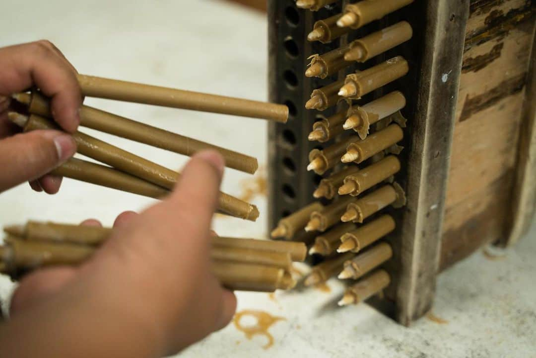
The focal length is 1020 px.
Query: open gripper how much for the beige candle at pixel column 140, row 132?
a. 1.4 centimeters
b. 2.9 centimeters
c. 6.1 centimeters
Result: a
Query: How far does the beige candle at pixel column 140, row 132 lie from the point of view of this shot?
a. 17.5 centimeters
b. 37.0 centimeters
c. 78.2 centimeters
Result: c
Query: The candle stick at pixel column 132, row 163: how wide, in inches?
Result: 0.6 inches
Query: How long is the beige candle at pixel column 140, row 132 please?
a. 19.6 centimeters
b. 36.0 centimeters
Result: a
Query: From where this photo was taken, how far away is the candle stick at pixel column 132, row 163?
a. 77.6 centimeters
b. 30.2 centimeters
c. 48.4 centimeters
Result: a
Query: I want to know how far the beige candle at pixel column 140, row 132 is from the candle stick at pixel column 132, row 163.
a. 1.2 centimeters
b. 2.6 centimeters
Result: b
